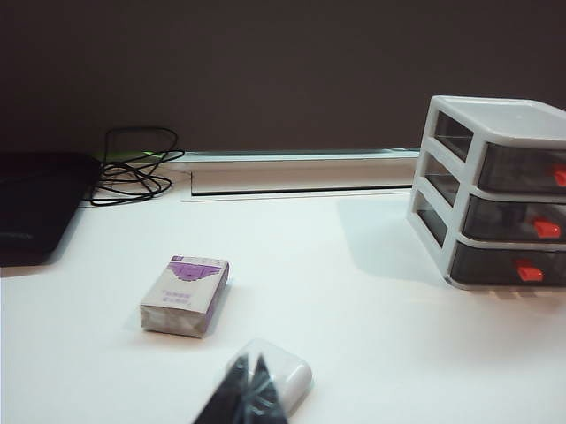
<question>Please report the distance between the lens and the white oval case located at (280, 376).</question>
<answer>Around 27.5 cm.</answer>
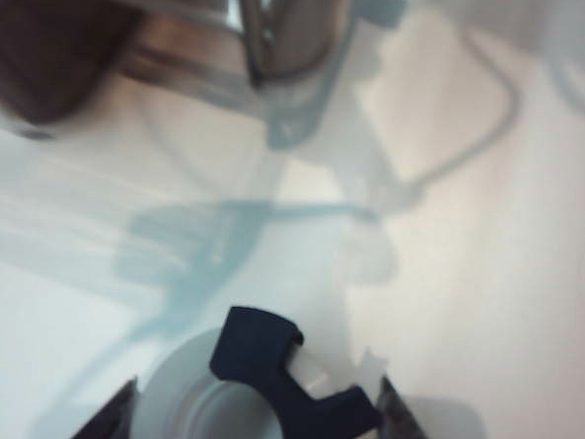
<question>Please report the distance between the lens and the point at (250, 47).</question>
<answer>Around 8.4 cm.</answer>
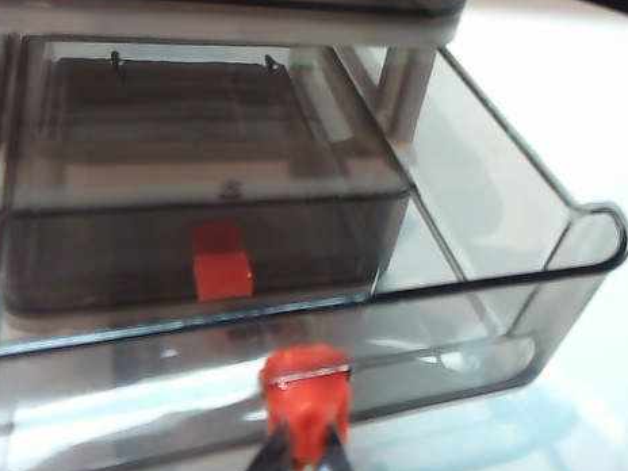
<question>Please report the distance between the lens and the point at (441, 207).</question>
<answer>Around 27.3 cm.</answer>
